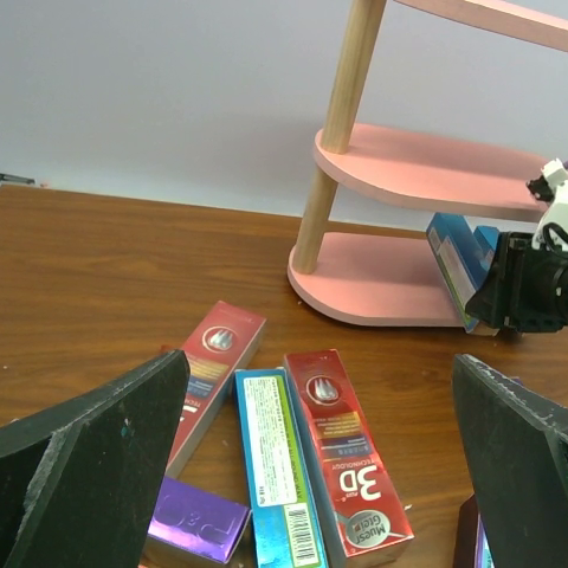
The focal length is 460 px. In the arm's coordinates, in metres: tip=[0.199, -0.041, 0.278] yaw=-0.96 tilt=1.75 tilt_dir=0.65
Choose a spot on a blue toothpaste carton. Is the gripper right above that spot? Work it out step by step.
Blue toothpaste carton: at (284, 515)
Spot straight below the gripper: below the image
Error right in the image ≈ 0.021 m
Error up in the image ≈ 0.063 m
Image right, in the arm's axes = (cos(yaw), sin(yaw)) = (cos(-0.96), sin(-0.96)) = (0.574, -0.819)
Image up, in the arm's axes = (-sin(yaw), cos(yaw)) = (0.819, 0.574)
Move = error right × image right + error up × image up = 0.021 × (0.574, -0.819) + 0.063 × (0.819, 0.574) = (0.064, 0.019) m
New position = tip + move = (0.199, -0.041) + (0.064, 0.019) = (0.263, -0.022) m
Length of the move = √(0.064² + 0.019²) = 0.067 m
Lined up (within 0.02 m)? 0.067 ≥ 0.02, so no
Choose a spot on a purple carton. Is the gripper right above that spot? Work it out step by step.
Purple carton: at (198, 527)
Spot straight below the gripper: below the image
Error right in the image ≈ -0.038 m
Error up in the image ≈ 0.044 m
Image right, in the arm's axes = (cos(yaw), sin(yaw)) = (cos(-0.96), sin(-0.96)) = (0.574, -0.819)
Image up, in the arm's axes = (-sin(yaw), cos(yaw)) = (0.819, 0.574)
Move = error right × image right + error up × image up = -0.038 × (0.574, -0.819) + 0.044 × (0.819, 0.574) = (0.014, 0.056) m
New position = tip + move = (0.199, -0.041) + (0.014, 0.056) = (0.213, 0.015) m
Length of the move = √(0.014² + 0.056²) = 0.058 m
Lined up (within 0.02 m)? 0.058 ≥ 0.02, so no
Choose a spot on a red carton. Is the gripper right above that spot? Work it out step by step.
Red carton: at (361, 511)
Spot straight below the gripper: below the image
Error right in the image ≈ 0.079 m
Error up in the image ≈ 0.071 m
Image right, in the arm's axes = (cos(yaw), sin(yaw)) = (cos(-0.96), sin(-0.96)) = (0.574, -0.819)
Image up, in the arm's axes = (-sin(yaw), cos(yaw)) = (0.819, 0.574)
Move = error right × image right + error up × image up = 0.079 × (0.574, -0.819) + 0.071 × (0.819, 0.574) = (0.103, -0.024) m
New position = tip + move = (0.199, -0.041) + (0.103, -0.024) = (0.302, -0.065) m
Length of the move = √(0.103² + (-0.024)²) = 0.106 m
Lined up (within 0.02 m)? 0.106 ≥ 0.02, so no
